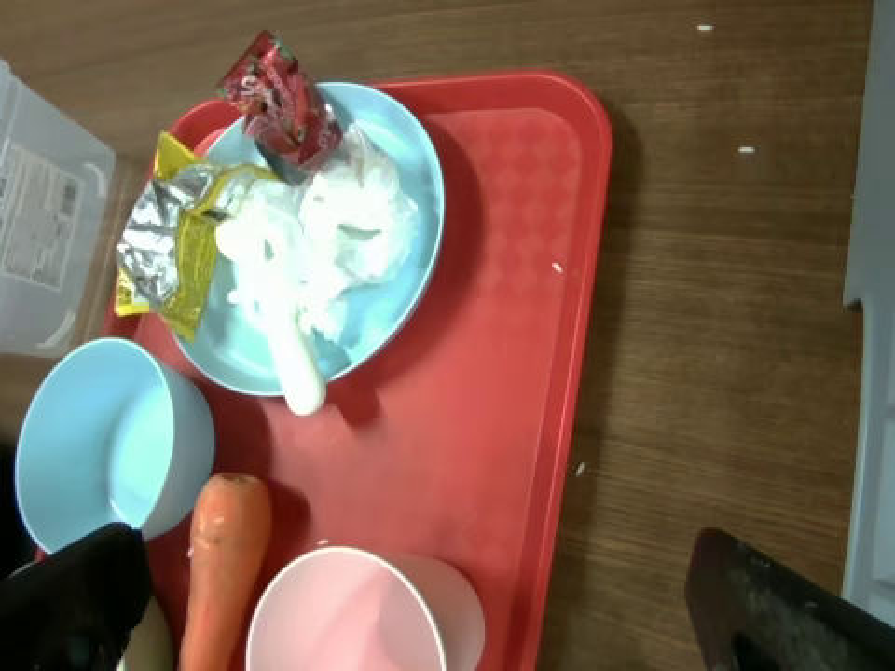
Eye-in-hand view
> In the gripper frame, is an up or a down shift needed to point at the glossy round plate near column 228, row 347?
Shift down.
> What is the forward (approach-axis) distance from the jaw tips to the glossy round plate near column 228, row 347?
Estimated 9.7 in.
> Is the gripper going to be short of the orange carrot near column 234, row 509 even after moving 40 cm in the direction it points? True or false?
false
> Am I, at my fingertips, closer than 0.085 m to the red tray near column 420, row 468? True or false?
false
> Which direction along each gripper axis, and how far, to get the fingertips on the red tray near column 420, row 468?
Using the gripper's own axes, the move from the fingertips to the red tray near column 420, row 468 is 0.1 in to the right, 4.4 in down and 6.7 in forward.
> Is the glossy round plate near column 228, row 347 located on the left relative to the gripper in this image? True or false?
true
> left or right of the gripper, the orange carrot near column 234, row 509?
My answer: left.
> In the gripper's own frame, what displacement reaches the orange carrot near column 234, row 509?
Go 3.4 in to the left, 4.9 in down and 6.1 in forward.
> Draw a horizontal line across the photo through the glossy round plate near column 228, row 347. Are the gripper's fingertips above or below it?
The gripper's fingertips appear below the glossy round plate near column 228, row 347 in the photo.
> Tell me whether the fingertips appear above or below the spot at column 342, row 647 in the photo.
The fingertips appear above the spot at column 342, row 647 in the photo.
